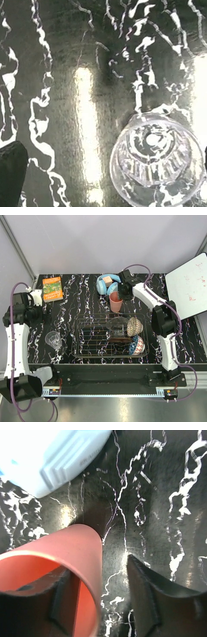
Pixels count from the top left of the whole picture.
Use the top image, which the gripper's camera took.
camera range to the spot at pixel x=93, y=46 (millimetres) ... 339
camera range to the spot at pixel x=171, y=139 (millimetres) ... 349
the spot at pixel x=46, y=114 observed depth (millimetres) ... 356
line length the spot at pixel x=196, y=10 to the spot at pixel x=171, y=139 (millimetres) ... 144
